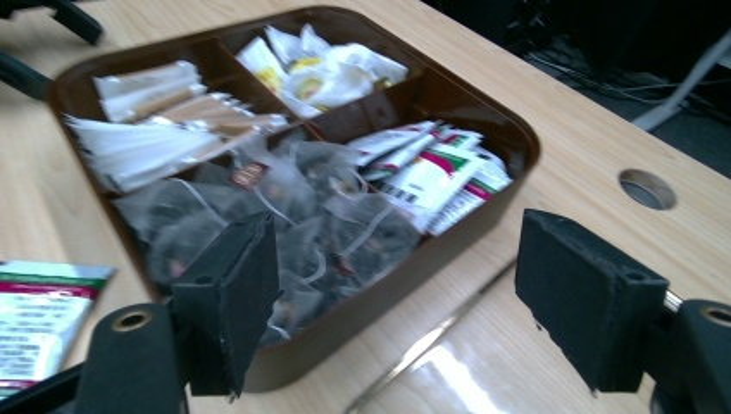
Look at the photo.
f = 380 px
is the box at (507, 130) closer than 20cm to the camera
no

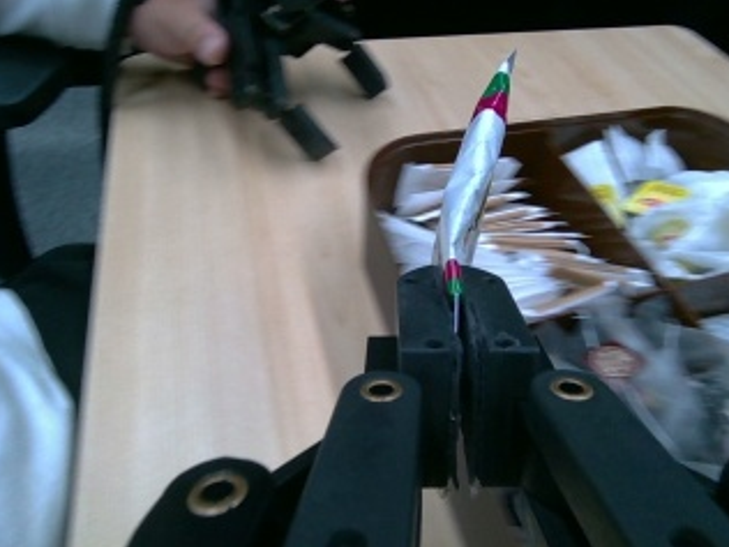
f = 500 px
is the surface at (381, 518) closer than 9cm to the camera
yes

